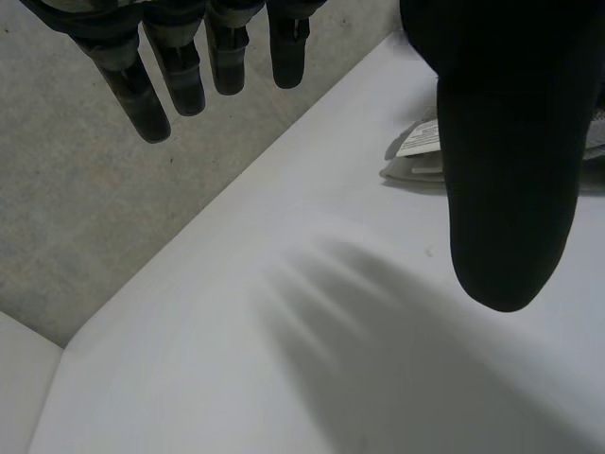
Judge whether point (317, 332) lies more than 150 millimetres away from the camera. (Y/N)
Y.

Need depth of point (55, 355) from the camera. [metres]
It's 0.586 metres away.

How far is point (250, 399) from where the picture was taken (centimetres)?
22.7 centimetres.

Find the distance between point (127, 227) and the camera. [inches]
It's about 25.0 inches away.

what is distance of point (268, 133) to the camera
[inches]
Roughly 27.5 inches.

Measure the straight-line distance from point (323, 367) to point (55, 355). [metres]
That's roughly 0.569 metres.

